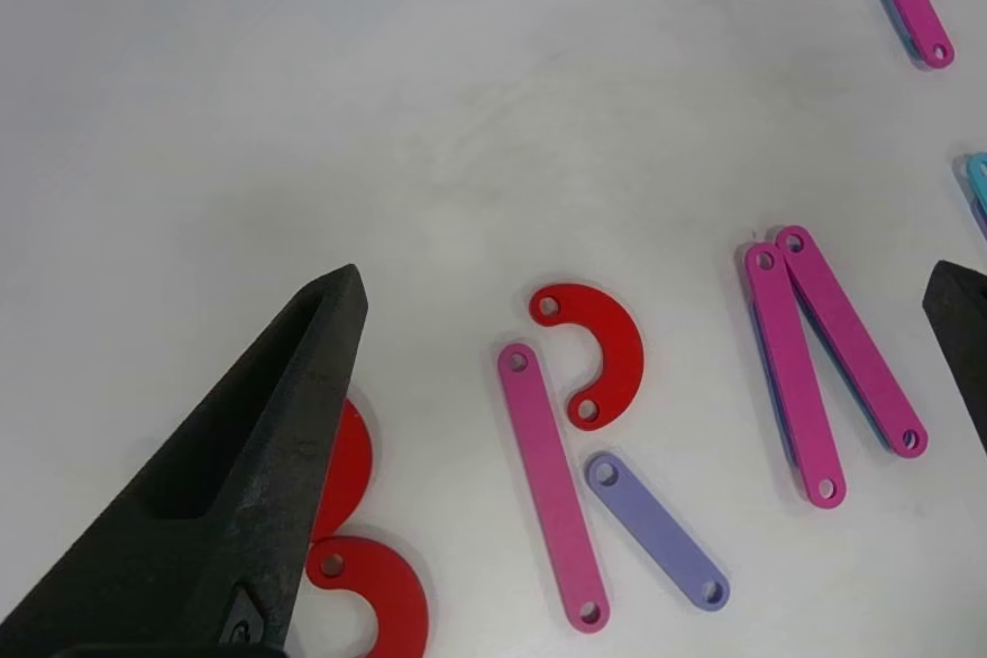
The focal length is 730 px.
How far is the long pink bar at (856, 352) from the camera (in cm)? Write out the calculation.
True size ≈ 13.0 cm
Edges: (783, 228), (916, 455)
Apparent size = √((916 - 783)² + (455 - 228)²) = 263 px
Distance from the camera = focal length · true size / apparent size = 730 · 13.0 / 263 = 36.1 cm
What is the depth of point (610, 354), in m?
0.334
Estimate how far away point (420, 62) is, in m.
0.346
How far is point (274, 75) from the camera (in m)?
0.329
